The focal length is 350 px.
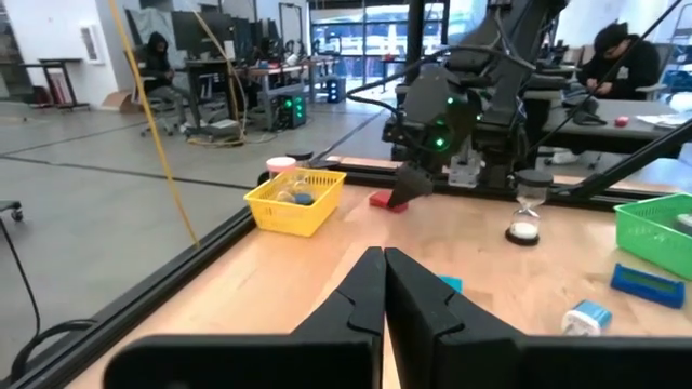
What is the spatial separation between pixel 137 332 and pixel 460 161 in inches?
25.30

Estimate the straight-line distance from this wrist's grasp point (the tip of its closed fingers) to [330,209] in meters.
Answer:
0.47

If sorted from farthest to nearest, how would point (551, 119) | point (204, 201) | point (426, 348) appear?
1. point (204, 201)
2. point (551, 119)
3. point (426, 348)

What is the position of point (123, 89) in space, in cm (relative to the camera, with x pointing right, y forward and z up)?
(-368.2, 567.5, 178.4)

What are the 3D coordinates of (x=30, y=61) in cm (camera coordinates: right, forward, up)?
(-488.2, 532.8, 210.5)

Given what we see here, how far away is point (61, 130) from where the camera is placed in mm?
4843

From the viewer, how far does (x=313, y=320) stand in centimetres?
6.3

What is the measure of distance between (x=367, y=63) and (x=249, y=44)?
1.52 meters

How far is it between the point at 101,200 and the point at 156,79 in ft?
6.93

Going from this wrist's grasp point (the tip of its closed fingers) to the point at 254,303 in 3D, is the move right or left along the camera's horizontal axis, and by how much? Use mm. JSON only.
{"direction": "left", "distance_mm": 114}

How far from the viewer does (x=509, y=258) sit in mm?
461

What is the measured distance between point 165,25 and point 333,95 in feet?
7.56

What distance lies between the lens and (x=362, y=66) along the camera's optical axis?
471.0cm

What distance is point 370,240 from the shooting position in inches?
20.08

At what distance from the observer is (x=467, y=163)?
2.373 feet

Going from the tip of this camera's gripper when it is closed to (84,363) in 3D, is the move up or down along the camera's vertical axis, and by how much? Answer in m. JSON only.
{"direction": "down", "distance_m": 0.127}

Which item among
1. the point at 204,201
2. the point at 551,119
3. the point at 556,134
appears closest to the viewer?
the point at 556,134

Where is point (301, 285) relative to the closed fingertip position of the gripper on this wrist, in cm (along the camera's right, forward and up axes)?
(-6.7, 30.5, -8.5)

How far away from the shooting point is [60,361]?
0.29 m

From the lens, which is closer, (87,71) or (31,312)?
(31,312)

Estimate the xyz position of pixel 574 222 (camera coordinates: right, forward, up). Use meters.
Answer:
(0.358, 0.551, -0.038)

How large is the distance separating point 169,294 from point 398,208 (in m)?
0.37

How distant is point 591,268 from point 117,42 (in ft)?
22.34

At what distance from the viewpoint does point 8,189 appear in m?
2.88

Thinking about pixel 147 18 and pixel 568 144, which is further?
pixel 147 18

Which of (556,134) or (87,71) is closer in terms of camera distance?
(556,134)

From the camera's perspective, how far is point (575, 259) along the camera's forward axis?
456 mm
